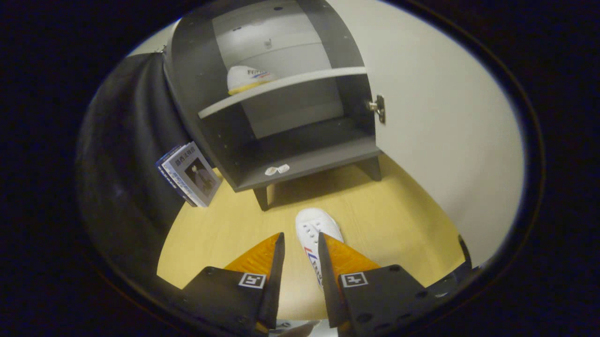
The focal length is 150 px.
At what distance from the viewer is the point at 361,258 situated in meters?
0.090

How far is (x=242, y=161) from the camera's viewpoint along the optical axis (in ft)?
1.263

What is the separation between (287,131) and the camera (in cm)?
55.7

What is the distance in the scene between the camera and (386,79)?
17.4cm

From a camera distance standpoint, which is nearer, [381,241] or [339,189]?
[381,241]

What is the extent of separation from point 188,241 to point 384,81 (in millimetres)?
723

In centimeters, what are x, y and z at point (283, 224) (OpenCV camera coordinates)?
(-5.3, 14.9, 37.4)

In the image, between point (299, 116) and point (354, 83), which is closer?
point (354, 83)

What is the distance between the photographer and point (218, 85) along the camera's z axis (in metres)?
0.297

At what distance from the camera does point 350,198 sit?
0.383 metres

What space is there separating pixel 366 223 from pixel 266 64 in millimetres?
601

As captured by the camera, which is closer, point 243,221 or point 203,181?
point 243,221

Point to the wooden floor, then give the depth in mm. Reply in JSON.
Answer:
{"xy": [389, 220], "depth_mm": 296}

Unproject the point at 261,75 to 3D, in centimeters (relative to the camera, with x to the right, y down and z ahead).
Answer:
(-9.0, -24.3, 25.4)

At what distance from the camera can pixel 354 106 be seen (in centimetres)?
41.1

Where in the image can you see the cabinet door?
[436,126]

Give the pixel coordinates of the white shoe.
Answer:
(315,230)

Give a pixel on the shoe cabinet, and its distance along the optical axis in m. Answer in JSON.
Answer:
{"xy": [281, 117], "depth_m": 0.537}

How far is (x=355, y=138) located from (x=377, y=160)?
90 mm

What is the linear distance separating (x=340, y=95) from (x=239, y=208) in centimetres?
57.4

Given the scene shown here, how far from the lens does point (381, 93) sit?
21.0 cm
